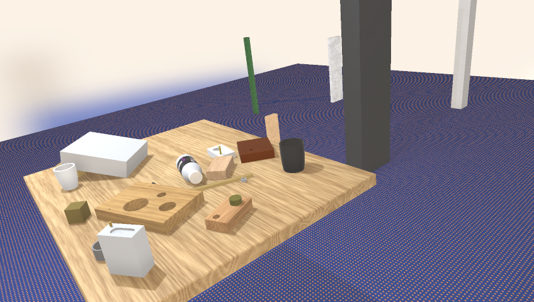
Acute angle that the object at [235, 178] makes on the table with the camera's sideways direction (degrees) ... 21
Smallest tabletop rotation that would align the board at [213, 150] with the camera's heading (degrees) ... 30
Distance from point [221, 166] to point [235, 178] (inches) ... 2.2
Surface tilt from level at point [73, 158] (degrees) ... 90
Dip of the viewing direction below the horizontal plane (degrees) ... 22
